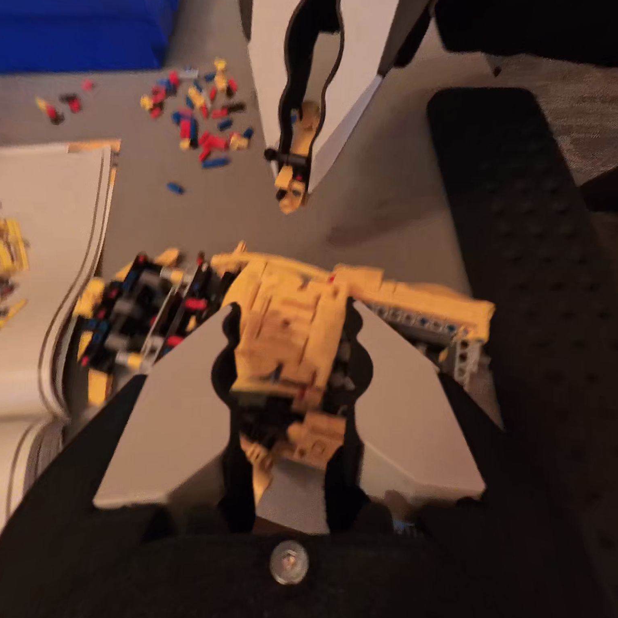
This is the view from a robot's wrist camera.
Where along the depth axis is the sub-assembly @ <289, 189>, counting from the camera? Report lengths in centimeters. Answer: ~19.7 centimeters
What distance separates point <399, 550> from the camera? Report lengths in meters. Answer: ~0.049 meters
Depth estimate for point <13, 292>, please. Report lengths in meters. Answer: ~0.226 meters
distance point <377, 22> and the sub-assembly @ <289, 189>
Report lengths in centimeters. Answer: ~8.1 centimeters
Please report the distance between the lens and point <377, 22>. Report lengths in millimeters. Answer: ~154 millimeters
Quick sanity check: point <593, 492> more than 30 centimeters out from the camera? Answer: Nope
